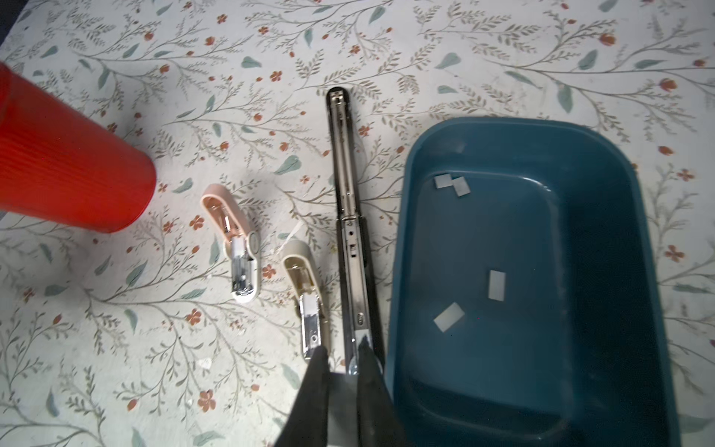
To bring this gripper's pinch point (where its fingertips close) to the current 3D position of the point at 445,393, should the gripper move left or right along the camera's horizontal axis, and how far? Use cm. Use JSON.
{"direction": "right", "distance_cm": 8.6}

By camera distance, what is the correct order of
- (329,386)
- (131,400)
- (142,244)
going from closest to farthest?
(329,386)
(131,400)
(142,244)

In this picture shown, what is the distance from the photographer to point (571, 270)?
0.220m

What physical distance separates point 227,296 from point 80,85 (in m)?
0.393

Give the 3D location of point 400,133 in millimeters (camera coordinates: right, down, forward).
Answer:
(63, -90, 285)

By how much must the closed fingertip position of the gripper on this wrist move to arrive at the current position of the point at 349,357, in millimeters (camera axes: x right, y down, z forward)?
(5, 66, 129)

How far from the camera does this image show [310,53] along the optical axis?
0.332 meters

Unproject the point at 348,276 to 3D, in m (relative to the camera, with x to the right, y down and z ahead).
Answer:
(0.003, 0.049, 0.224)

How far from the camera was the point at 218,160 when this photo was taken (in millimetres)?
306

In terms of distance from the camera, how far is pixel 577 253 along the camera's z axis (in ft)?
0.717

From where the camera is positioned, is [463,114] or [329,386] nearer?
[329,386]

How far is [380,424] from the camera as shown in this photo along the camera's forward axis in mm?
60

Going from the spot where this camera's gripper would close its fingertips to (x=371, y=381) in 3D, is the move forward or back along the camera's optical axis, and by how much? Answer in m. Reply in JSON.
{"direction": "back", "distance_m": 0.022}

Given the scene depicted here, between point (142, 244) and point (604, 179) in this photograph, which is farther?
point (142, 244)

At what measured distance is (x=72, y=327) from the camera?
0.273 m

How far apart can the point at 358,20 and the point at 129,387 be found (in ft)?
1.567

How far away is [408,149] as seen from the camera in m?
0.278

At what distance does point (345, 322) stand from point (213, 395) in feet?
0.468

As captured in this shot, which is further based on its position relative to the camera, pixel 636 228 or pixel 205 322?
pixel 205 322

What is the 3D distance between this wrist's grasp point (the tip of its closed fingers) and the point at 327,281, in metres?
0.158

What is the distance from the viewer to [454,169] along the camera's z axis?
26.0 centimetres

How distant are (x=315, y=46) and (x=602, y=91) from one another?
0.333 m

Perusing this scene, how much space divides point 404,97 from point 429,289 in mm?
205

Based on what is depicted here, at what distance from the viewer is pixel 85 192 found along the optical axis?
0.245 m

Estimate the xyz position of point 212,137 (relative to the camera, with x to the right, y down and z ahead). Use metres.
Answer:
(-0.166, -0.096, 0.316)

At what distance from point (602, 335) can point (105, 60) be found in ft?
2.179

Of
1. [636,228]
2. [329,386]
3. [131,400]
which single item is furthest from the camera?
[131,400]
